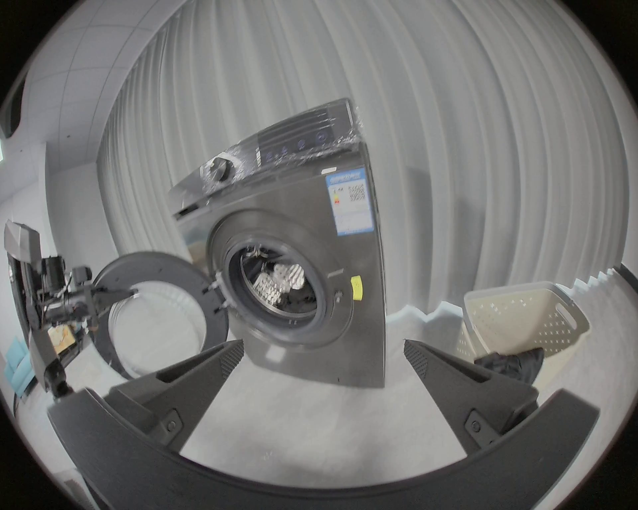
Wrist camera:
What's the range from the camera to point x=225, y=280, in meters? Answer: 0.502 meters or so.
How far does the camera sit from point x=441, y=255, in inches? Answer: Around 27.1 inches.
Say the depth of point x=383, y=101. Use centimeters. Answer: The depth is 49.8 centimeters.
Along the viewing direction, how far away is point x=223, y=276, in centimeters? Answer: Approximately 50.0 centimeters.
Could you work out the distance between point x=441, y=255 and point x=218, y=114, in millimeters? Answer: I get 1322 millimeters.
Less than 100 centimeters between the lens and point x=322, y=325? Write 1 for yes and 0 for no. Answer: 1
